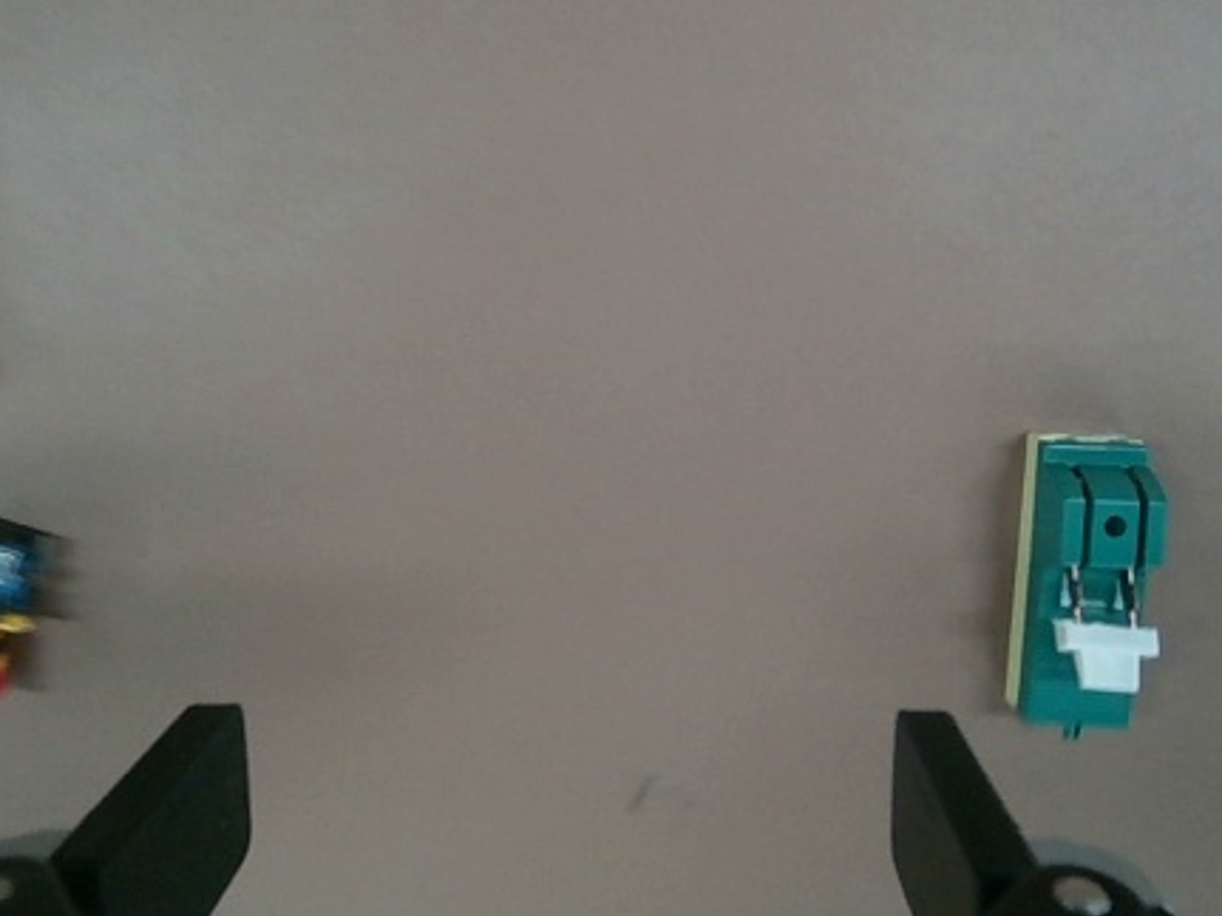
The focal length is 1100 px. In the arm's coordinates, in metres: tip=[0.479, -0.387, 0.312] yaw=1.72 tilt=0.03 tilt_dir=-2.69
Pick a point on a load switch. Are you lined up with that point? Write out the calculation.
Load switch: at (1084, 582)
Spot straight below the gripper: (623, 455)
Error right in the image ≈ 0.188 m
Error up in the image ≈ -0.048 m
Image right, in the arm's axes = (cos(yaw), sin(yaw)) = (cos(1.72), sin(1.72)) = (-0.149, 0.989)
Image up, in the arm's axes = (-sin(yaw), cos(yaw)) = (-0.989, -0.149)
Move = error right × image right + error up × image up = 0.188 × (-0.149, 0.989) + (-0.048) × (-0.989, -0.149) = (0.019, 0.193) m
New position = tip + move = (0.479, -0.387) + (0.019, 0.193) = (0.498, -0.194) m
Length of the move = √(0.019² + 0.193²) = 0.194 m
Lined up (within 0.02 m)? 0.194 ≥ 0.02, so no
